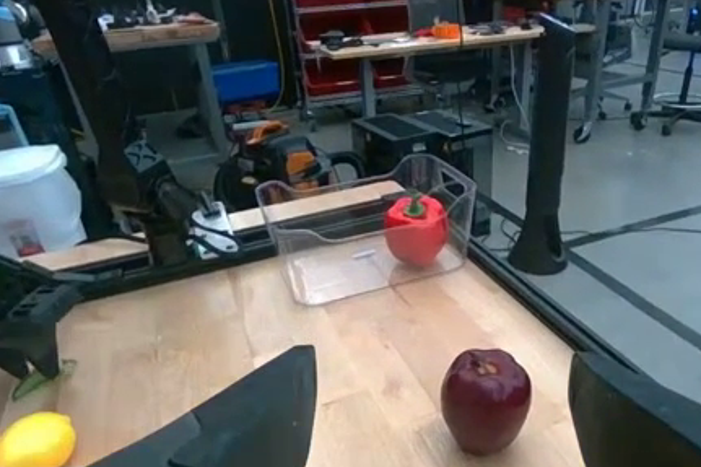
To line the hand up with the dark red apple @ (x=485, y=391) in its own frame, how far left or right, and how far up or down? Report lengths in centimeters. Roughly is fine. Right 5cm; down 16cm.
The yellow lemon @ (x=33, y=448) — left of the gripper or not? Yes.
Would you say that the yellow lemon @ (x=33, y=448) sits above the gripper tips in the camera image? No.
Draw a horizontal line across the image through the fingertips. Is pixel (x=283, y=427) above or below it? Below.
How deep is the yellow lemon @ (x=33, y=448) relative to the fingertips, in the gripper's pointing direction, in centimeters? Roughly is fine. Around 24cm.
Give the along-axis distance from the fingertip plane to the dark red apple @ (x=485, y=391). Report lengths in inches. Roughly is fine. Around 9in.
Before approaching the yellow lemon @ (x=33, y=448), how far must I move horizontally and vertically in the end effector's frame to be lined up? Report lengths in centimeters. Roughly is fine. Left 30cm; down 21cm.
